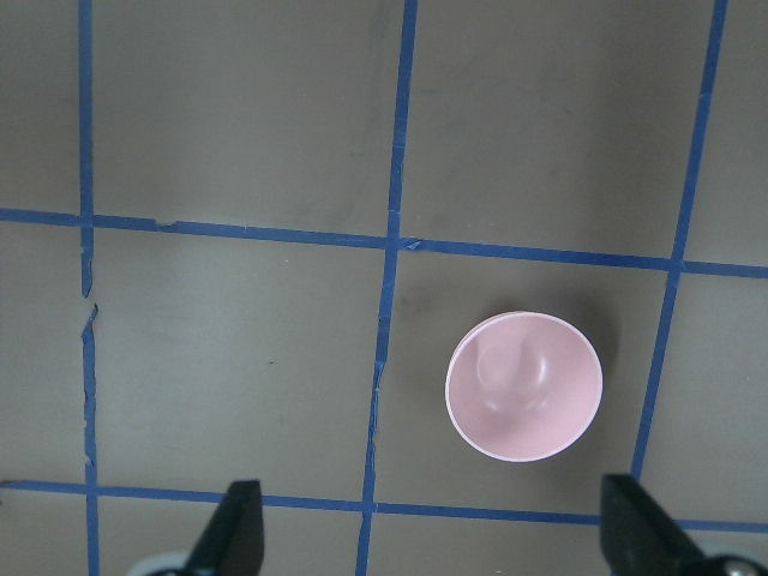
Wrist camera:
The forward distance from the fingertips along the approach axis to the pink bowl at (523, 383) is 30.8 cm.
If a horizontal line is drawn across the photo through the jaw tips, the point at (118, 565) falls below it.
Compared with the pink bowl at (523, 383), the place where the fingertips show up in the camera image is lower.
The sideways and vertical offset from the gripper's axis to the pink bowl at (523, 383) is 10.1 cm right and 5.3 cm down.
